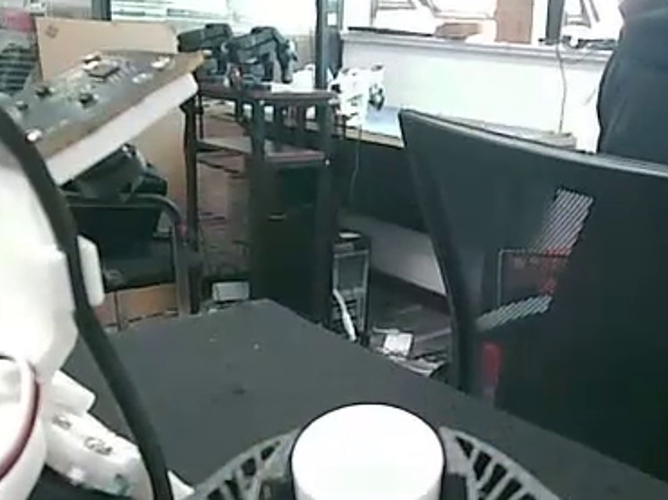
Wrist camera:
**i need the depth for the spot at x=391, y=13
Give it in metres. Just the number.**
3.20

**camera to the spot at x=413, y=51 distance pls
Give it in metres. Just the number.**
2.99

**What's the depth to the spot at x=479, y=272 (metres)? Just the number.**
0.83

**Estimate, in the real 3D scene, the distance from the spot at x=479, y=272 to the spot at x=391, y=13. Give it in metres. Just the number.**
2.55

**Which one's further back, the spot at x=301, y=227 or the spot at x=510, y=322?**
spot at x=301, y=227

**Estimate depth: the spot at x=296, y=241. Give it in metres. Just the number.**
2.28

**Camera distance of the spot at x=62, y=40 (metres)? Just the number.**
2.30

